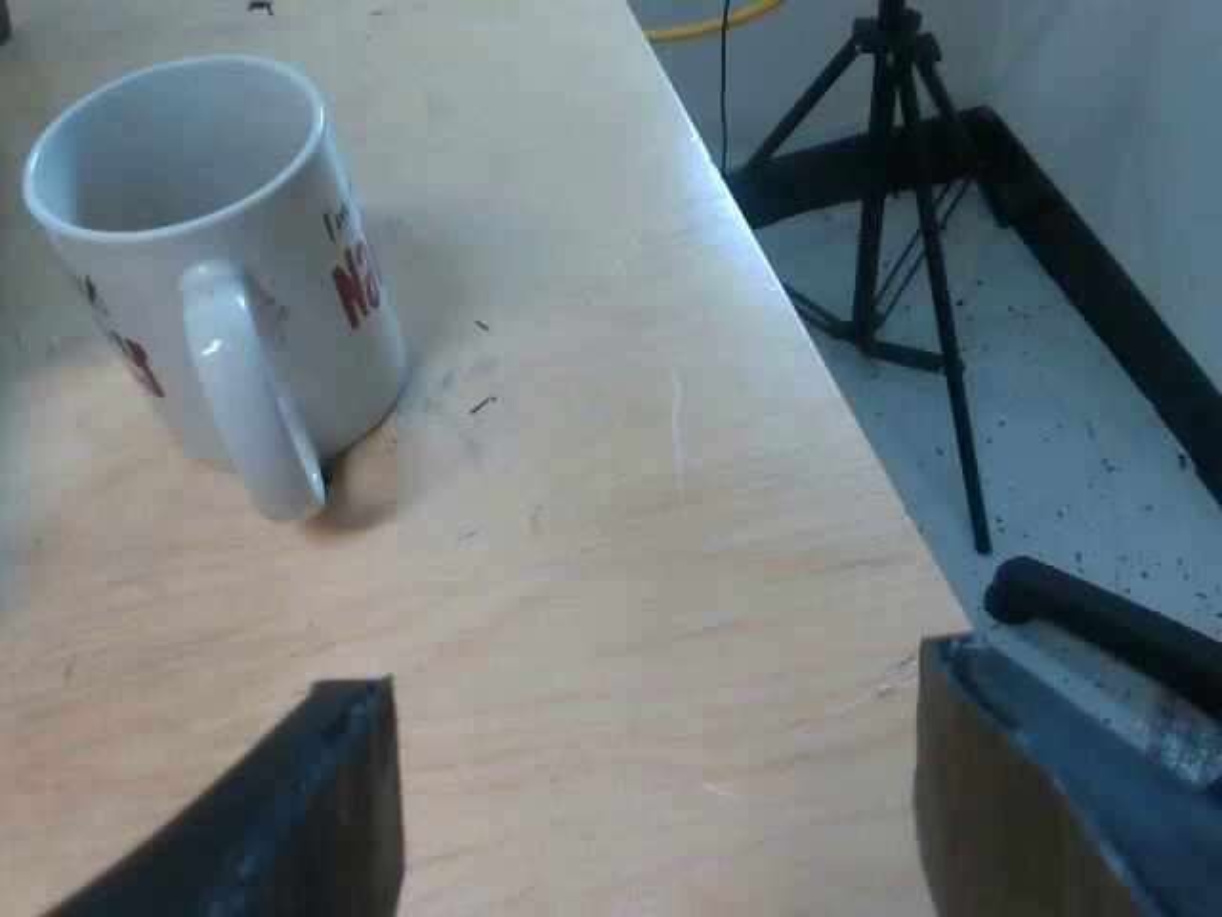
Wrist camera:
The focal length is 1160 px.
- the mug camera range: 34.4 cm
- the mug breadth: 7.7 cm
